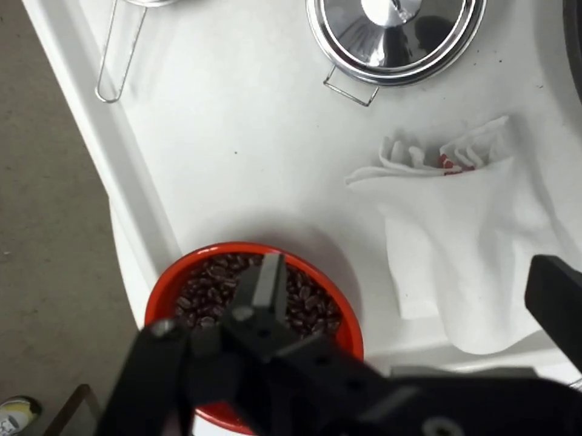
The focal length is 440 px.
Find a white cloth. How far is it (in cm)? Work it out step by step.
Location: (469, 221)
Opposite edges: (437, 168), (511, 344)
Size in pixels = √((511 - 437)² + (344 - 168)²) = 191 px
Physical size ≈ 13.9 cm
Distance from the camera = focal length · physical size / size in pixels = 440 · 13.9 / 191 = 32.0 cm
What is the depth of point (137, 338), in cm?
10.3
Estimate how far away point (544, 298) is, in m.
0.150
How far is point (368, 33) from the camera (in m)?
0.278
